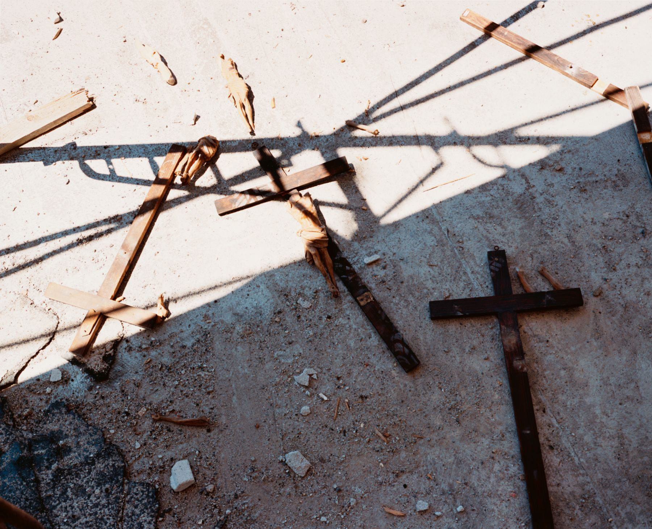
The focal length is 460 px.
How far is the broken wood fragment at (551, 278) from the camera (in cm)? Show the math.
Opposite edges: (539, 267), (561, 289)
Actual size ≈ 30.1 cm
Size in the image = √((561 − 539)² + (289 − 267)²) = 31 px
Distance from the camera = focal length × actual size ÷ size in the image = 460 × 30.1 ÷ 31 = 446.6 cm
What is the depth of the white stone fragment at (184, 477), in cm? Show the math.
Opposite edges: (176, 462), (184, 489)
Actual size ≈ 24.7 cm
Size in the image = √((184 − 176)² + (489 − 462)²) = 28 px
Distance from the camera = focal length × actual size ÷ size in the image = 460 × 24.7 ÷ 28 = 405.8 cm
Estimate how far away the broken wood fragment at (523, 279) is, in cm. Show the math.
Opposite edges: (517, 267), (530, 292)
Actual size ≈ 27.7 cm
Size in the image = √((530 − 517)² + (292 − 267)²) = 28 px
Distance from the camera = focal length × actual size ÷ size in the image = 460 × 27.7 ÷ 28 = 455.1 cm
